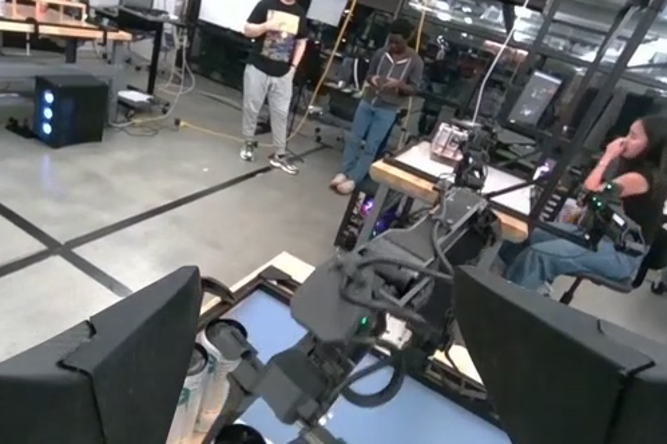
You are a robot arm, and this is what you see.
The alignment correction needed for the can at (193, 397) in the gripper's frame is 115 millimetres left and 301 millimetres down.
The can at (193, 397) is at a depth of 474 millimetres.
